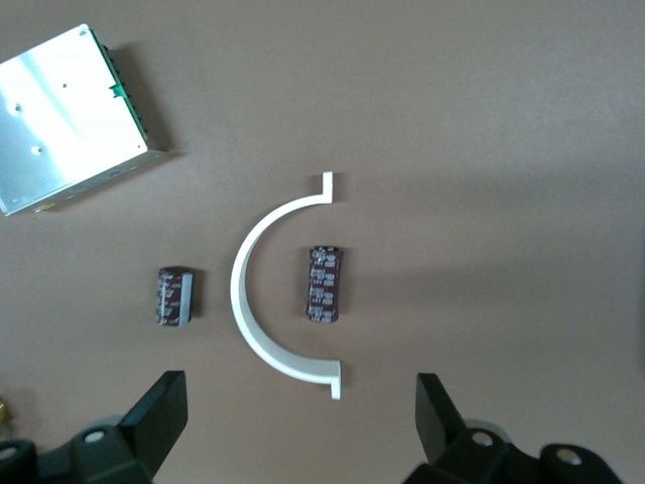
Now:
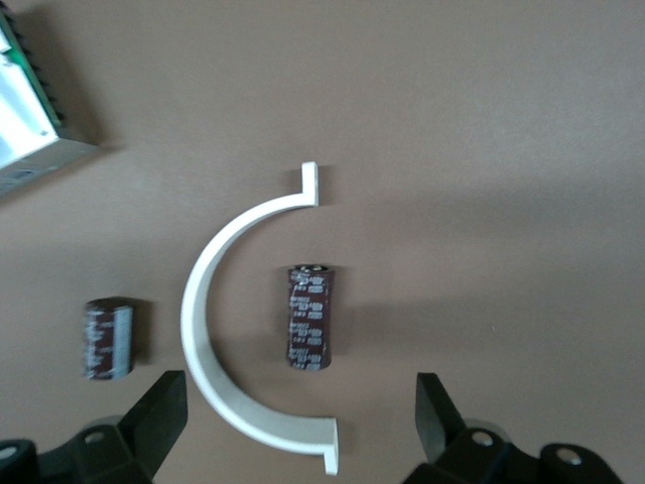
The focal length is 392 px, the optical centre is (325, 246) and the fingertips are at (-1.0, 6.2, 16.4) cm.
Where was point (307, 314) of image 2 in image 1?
[323, 282]
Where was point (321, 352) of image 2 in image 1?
[332, 310]
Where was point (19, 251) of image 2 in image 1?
[106, 229]
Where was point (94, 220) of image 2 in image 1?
[163, 208]
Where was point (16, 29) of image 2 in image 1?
[115, 67]
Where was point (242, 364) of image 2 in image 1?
[272, 317]
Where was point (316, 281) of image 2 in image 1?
[330, 259]
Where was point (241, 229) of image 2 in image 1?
[274, 221]
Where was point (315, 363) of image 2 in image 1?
[328, 317]
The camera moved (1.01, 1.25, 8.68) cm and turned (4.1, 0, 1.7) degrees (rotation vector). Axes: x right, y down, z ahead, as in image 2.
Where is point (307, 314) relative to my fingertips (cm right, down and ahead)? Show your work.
Match in image 1: (323, 282)
Lens distortion: small
Without the rotation = (323, 282) rotated by (-4.1, 0, -1.7) degrees = (324, 311)
Parallax in x = 324 − 307 = 17 px
Pixels from centre = 324 − 325 = -1 px
Depth = (focal length × move right − pixels from centre × move ahead) ÷ parallax = (392 × 1.01 − (-1) × 8.68) ÷ 17 = (395.92 − (-8.68)) ÷ 17 = 404.6 ÷ 17 = 23.8 cm
Right of the camera = (x − centre x) × depth ÷ focal length = (307 − 325) × 23.8 ÷ 392 = -1.1 cm
Down from the camera = (y − centre y) × depth ÷ focal length = (314 − 246) × 23.8 ÷ 392 = 4.1 cm
Offset = (right, down, depth) − fingertips = (-1.1, 4.1, 23.8) − (-1.0, 6.2, 16.4) = (-0.1, -2.1, 7.4) cm
Is that point where the fingertips would close? no
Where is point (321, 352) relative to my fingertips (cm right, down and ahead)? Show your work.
Match in image 1: (332, 310)
Lens distortion: small
Without the rotation = (332, 310) rotated by (-4.1, 0, -1.7) degrees = (334, 339)
Parallax in x = 334 − 321 = 13 px
Pixels from centre = 334 − 325 = 9 px
Depth = (focal length × move right − pixels from centre × move ahead) ÷ parallax = (392 × 1.01 − 9 × 8.68) ÷ 13 = (395.92 − 78.12) ÷ 13 = 317.8 ÷ 13 = 24.4 cm
Right of the camera = (x − centre x) × depth ÷ focal length = (321 − 325) × 24.4 ÷ 392 = -0.2 cm
Down from the camera = (y − centre y) × depth ÷ focal length = (352 − 246) × 24.4 ÷ 392 = 6.6 cm
Offset = (right, down, depth) − fingertips = (-0.2, 6.6, 24.4) − (-1.0, 6.2, 16.4) = (0.8, 0.4, 8.0) cm
Is that point where the fingertips would close? no
